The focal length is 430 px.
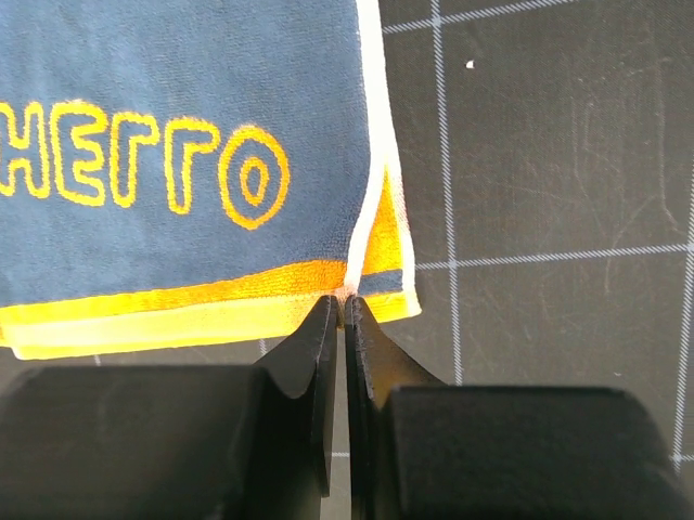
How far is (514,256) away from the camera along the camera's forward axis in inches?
7.84

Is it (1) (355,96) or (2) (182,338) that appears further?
(2) (182,338)

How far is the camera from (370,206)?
0.642 ft

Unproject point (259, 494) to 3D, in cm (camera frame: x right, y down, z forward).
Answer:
(-1.0, 2.7, 4.8)

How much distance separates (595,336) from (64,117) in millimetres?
281

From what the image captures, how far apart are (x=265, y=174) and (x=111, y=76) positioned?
89 mm

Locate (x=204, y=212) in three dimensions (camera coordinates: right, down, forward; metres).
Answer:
(-0.071, -0.023, 0.209)

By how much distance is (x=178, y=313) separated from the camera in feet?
0.742

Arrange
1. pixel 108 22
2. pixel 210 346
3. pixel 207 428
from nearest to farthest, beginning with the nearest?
pixel 207 428, pixel 108 22, pixel 210 346

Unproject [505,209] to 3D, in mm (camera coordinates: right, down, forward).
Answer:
(72, -23, 195)

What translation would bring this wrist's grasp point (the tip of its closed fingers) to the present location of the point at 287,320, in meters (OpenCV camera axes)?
(-0.028, 0.013, 0.068)

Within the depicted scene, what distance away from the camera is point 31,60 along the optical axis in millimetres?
207

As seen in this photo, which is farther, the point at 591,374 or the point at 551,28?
the point at 591,374

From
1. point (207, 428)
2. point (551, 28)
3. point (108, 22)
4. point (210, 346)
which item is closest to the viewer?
point (207, 428)

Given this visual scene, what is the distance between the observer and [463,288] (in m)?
0.207

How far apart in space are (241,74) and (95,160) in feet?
0.291

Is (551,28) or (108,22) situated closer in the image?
(551,28)

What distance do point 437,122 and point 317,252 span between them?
3.22 inches

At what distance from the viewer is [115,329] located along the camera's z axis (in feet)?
0.770

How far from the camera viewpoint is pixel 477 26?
179 millimetres

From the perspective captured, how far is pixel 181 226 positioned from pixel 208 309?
4.5 cm

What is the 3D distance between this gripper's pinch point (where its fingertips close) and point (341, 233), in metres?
0.060

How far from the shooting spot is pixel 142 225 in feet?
0.711

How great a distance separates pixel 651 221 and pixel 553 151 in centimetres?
5.3

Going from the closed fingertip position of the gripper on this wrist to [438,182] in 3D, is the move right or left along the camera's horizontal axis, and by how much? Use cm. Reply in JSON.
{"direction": "right", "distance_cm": 4.5}

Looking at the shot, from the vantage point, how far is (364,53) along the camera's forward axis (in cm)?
18.2

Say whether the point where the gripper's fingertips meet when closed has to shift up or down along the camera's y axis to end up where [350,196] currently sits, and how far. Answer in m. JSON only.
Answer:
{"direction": "up", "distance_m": 0.047}
